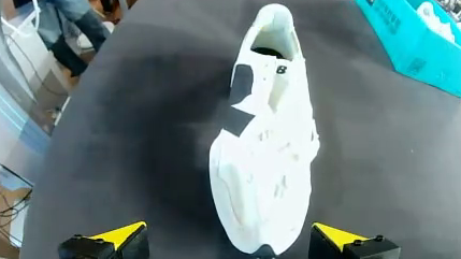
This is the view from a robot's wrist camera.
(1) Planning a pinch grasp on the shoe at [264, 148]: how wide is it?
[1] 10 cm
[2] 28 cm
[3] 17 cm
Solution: [1]
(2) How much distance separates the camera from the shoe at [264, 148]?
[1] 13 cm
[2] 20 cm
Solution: [2]
